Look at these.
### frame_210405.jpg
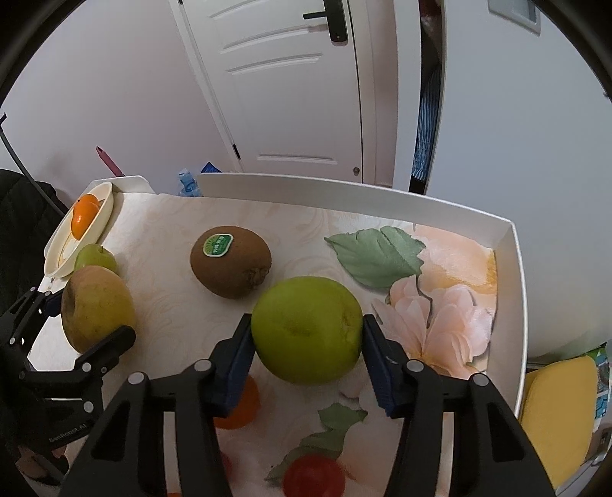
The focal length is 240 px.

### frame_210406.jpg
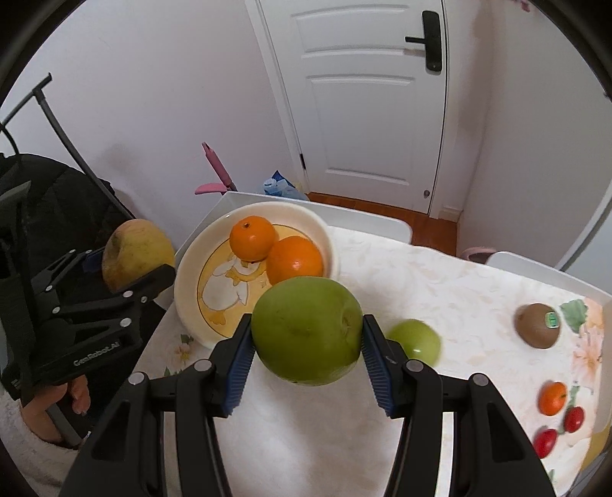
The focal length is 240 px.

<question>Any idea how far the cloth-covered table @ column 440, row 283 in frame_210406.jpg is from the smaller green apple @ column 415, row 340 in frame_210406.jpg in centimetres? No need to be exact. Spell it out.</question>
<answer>Ten centimetres</answer>
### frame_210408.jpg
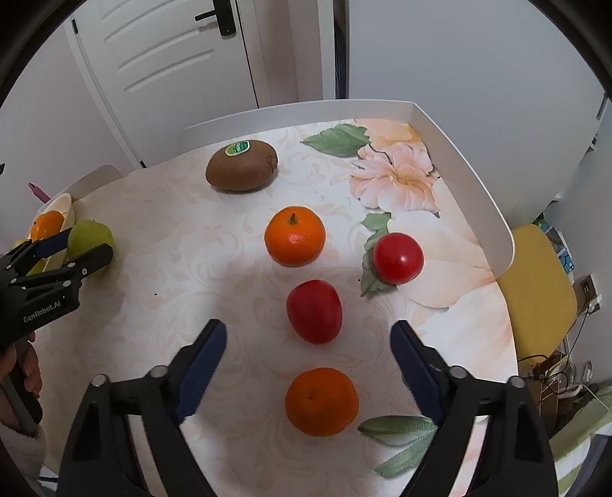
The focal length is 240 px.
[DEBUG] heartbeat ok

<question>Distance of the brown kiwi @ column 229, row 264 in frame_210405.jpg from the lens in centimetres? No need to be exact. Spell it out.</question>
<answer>Thirteen centimetres</answer>
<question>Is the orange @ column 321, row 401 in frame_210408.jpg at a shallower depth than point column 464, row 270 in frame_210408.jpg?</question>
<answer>Yes</answer>
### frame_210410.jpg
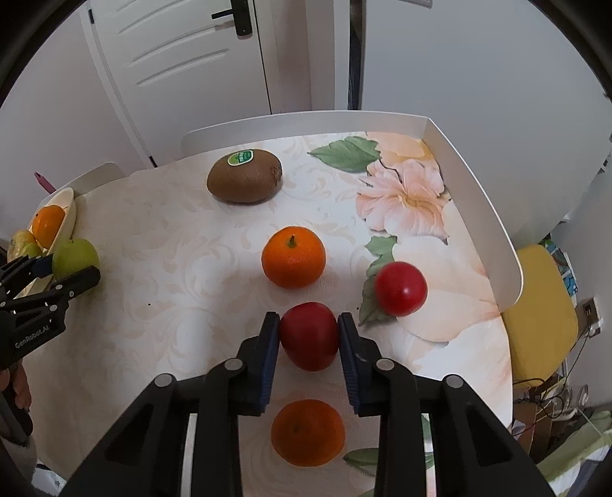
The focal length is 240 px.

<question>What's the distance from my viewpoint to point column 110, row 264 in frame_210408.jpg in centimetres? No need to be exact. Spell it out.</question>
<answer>Seventeen centimetres</answer>
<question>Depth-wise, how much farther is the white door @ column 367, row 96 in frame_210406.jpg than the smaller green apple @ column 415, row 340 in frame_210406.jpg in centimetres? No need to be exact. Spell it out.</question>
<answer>Sixty-six centimetres</answer>
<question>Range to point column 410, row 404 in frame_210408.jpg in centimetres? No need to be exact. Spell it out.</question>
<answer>Eleven centimetres</answer>
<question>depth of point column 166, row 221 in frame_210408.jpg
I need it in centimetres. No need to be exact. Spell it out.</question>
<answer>Nineteen centimetres</answer>
